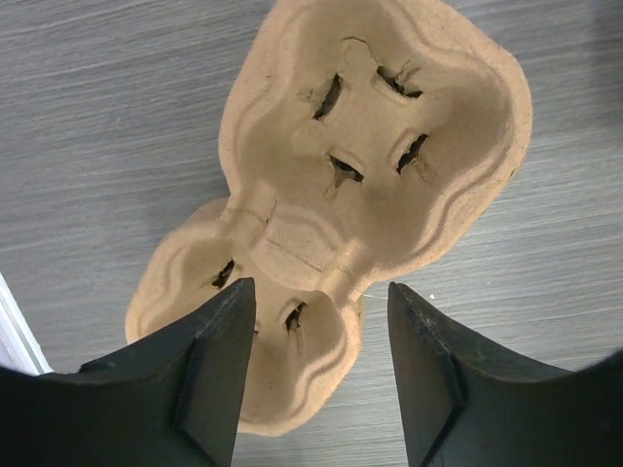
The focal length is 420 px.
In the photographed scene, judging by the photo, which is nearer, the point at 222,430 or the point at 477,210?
the point at 222,430

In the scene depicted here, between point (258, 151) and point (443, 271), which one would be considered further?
point (443, 271)

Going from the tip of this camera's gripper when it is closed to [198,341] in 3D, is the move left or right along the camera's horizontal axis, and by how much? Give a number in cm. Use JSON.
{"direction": "left", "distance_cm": 2.7}

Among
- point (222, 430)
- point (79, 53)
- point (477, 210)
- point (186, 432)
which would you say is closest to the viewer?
point (186, 432)

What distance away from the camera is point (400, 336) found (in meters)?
0.118

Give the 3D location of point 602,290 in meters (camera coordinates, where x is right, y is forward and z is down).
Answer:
(0.185, 0.258, 0.036)

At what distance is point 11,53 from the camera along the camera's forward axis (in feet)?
0.786

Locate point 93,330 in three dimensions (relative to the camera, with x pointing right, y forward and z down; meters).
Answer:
(-0.158, 0.310, 0.071)

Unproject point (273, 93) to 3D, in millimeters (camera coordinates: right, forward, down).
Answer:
(-14, 158, -52)

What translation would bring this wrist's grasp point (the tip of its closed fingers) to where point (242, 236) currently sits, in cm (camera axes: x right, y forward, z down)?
(-3.3, 4.0, -1.7)

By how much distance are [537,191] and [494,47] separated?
0.130m

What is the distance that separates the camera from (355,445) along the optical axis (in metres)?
0.330

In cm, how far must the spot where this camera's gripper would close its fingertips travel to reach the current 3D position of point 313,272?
3.3

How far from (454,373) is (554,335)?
0.249 metres

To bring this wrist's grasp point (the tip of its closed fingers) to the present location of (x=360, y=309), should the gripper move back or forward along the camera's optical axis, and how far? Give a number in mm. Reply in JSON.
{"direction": "forward", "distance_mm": 43}

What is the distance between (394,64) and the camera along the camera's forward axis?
0.553 ft

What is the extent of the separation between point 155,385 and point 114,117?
22.4cm

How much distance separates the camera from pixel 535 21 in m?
0.207

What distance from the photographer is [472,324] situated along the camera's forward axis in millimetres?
277

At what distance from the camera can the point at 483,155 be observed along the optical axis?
154 mm

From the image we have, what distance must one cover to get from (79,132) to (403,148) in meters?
0.190

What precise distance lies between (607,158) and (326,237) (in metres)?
0.173

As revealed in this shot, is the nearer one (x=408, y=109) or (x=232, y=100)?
(x=232, y=100)

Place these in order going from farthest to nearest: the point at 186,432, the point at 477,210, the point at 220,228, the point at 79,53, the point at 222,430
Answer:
the point at 79,53 > the point at 220,228 > the point at 477,210 > the point at 222,430 > the point at 186,432

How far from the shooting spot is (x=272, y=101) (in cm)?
16.0

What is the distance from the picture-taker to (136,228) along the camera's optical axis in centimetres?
27.4

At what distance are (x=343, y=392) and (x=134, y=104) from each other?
0.238 meters
